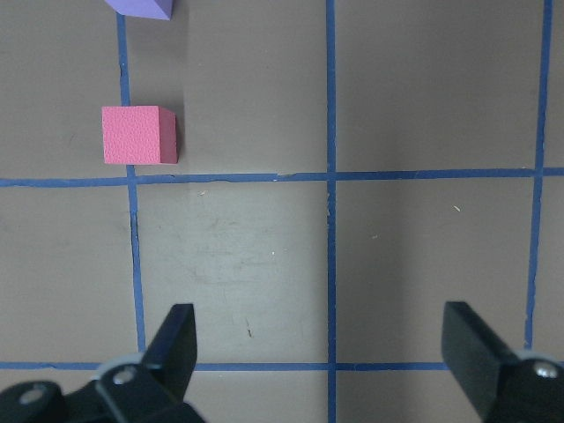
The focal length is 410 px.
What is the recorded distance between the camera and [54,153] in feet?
1.63

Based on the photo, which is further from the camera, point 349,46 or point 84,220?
point 84,220

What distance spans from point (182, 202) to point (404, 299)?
0.29 meters

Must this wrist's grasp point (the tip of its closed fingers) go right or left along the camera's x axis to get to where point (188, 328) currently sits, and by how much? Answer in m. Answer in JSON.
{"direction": "left", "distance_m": 0.044}

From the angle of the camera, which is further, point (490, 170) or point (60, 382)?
point (60, 382)

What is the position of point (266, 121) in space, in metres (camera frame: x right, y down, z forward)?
(-0.027, -0.105, 0.483)

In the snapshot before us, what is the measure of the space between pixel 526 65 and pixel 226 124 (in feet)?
1.15

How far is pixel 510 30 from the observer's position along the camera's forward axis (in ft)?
1.51

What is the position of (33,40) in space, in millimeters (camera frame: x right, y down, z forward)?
(-301, -201, 482)

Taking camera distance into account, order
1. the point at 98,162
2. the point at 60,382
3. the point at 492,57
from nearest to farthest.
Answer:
the point at 492,57, the point at 98,162, the point at 60,382

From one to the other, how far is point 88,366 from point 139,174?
258 millimetres

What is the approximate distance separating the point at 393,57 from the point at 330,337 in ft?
1.12

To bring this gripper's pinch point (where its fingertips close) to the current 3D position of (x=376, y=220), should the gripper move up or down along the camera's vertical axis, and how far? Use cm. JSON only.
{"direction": "up", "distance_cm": 2.6}

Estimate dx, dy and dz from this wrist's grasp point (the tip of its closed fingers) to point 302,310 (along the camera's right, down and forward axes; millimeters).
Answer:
(5, 85, 350)

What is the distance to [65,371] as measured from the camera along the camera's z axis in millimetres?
530

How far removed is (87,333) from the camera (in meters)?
0.52

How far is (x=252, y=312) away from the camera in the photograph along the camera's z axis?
1.680ft

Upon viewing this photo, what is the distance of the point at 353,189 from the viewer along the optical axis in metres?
0.49

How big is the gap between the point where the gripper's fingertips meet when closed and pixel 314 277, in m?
0.35

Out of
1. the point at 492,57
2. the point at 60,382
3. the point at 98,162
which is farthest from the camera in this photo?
the point at 60,382

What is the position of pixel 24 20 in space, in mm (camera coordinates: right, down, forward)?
(-311, -222, 479)

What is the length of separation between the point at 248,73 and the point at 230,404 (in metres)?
0.41

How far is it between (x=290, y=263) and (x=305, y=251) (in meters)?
0.02

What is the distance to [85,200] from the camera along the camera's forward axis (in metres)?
0.50

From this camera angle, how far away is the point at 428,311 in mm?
504

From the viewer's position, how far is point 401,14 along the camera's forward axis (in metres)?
0.46

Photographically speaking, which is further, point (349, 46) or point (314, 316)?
point (314, 316)
